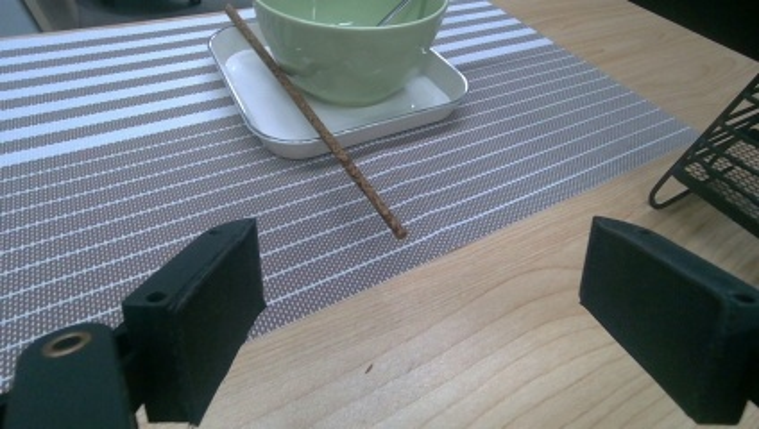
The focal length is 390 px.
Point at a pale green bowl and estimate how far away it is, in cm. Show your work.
Position in the image: (349, 59)
Edge pixels: (272, 52), (426, 52)
Apparent size = 426 - 272 = 154 px
Actual size ≈ 9.3 cm
Distance from the camera = focal length · actual size / apparent size = 390 · 9.3 / 154 = 23.6 cm
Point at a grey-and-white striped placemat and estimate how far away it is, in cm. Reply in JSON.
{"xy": [135, 163], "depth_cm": 21.7}
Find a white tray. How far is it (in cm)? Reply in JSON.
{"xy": [255, 95], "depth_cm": 26.3}
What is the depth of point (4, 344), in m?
0.150
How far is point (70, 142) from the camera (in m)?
0.224
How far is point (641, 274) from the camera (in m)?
0.073
